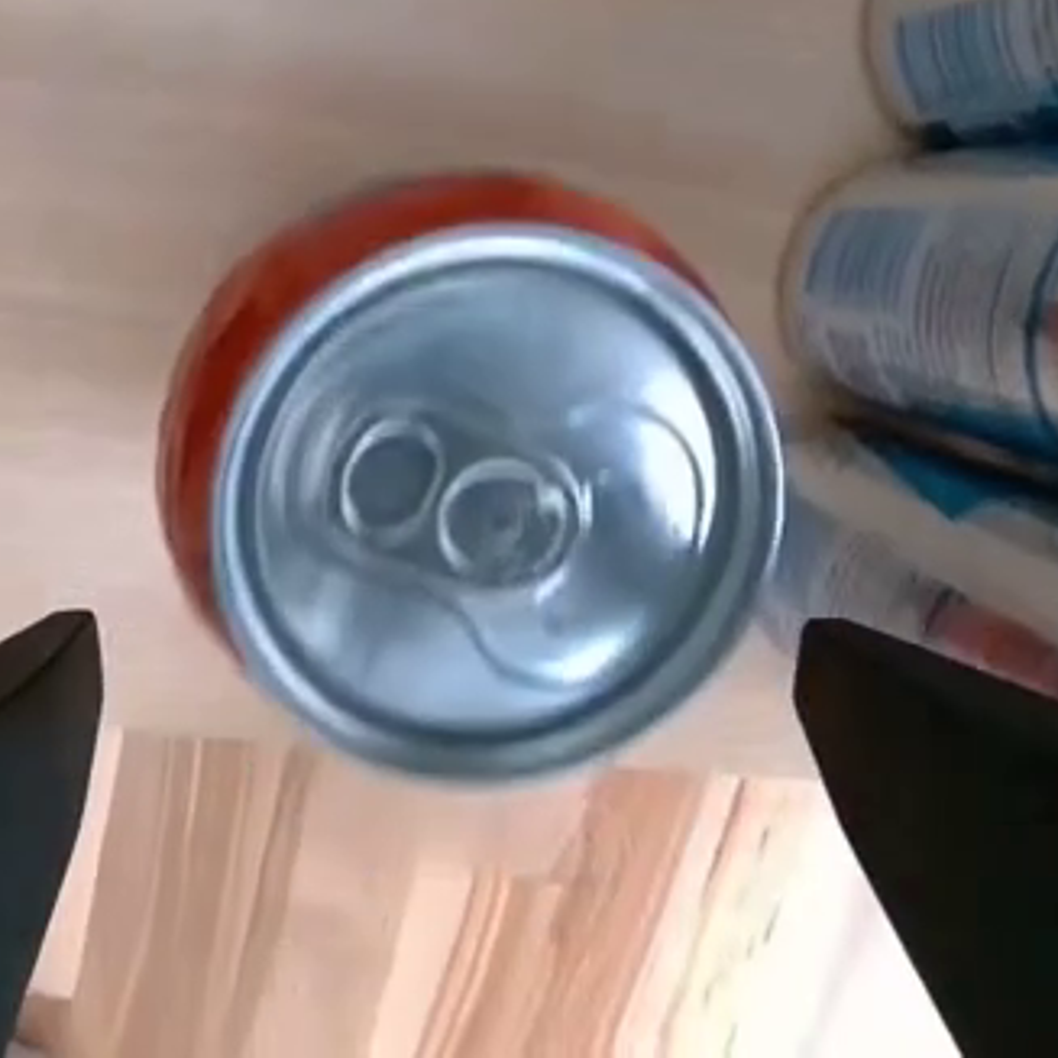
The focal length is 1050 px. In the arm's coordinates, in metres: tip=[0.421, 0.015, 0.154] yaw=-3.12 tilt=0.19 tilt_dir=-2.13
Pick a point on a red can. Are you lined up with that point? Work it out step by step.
Red can: pixel (477, 477)
Going straight down, the gripper lands at: (448, 601)
Gap right in the image ~ 0.004 m
Gap up in the image ~ 0.015 m
Image right, in the arm's axes = (cos(yaw), sin(yaw)) = (cos(-3.12), sin(-3.12)) = (-1.000, -0.022)
Image up, in the arm's axes = (-sin(yaw), cos(yaw)) = (0.022, -1.000)
Move = gap right * image right + gap up * image up = 0.004 * (-1.000, -0.022) + 0.015 * (0.022, -1.000) = (-0.004, -0.015) m
Goal = tip + move = (0.421, 0.015) + (-0.004, -0.015) = (0.417, 0.000) m
Distance to move = sqrt((-0.004)**2 + (-0.015)**2) = 0.016 m
Lined up (within 0.02 m)? 0.016 < 0.02, so yes
